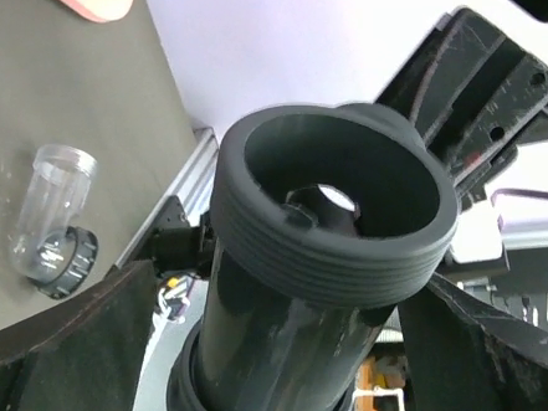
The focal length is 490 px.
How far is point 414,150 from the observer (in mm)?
125

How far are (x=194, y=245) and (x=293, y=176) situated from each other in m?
0.475

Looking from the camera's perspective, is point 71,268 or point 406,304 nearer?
point 406,304

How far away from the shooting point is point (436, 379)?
109 millimetres

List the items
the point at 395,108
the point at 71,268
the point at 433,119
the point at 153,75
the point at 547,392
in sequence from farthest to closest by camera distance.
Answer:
the point at 153,75
the point at 71,268
the point at 395,108
the point at 433,119
the point at 547,392

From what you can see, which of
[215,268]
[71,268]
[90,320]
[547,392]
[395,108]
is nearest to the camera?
[547,392]

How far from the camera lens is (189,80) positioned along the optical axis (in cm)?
82.5

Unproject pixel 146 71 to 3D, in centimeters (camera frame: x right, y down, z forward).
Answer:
(-18.2, -19.0, 68.6)

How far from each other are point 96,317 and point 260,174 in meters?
0.058

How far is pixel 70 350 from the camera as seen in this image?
8.7 centimetres

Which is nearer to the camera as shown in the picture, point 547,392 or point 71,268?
point 547,392

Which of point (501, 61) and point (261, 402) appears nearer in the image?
point (261, 402)

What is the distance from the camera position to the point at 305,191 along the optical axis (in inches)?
5.88

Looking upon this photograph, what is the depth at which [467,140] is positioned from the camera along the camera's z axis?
0.732 feet

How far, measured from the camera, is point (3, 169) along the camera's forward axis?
0.425m

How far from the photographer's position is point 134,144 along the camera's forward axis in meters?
0.639

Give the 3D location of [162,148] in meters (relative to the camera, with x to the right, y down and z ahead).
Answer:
(-0.164, -0.084, 0.710)

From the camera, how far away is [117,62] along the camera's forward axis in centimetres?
62.0

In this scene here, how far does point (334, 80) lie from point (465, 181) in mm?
570

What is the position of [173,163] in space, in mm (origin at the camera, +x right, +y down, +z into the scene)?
(-153, -64, 736)

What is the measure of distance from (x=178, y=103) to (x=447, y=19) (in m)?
0.590

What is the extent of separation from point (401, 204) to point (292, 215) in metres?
0.047

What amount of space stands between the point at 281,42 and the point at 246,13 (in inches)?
2.73
